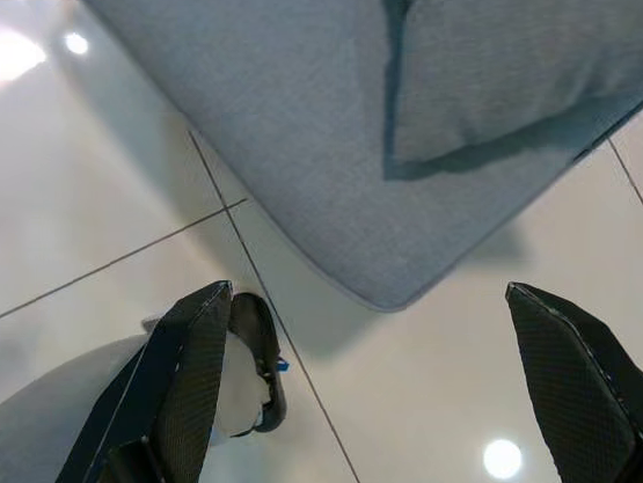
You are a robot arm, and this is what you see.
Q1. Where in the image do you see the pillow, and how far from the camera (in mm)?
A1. column 528, row 45, 246 millimeters

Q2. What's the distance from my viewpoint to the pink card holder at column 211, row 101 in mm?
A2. I don't see a pink card holder.

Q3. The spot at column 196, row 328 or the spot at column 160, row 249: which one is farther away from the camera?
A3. the spot at column 160, row 249

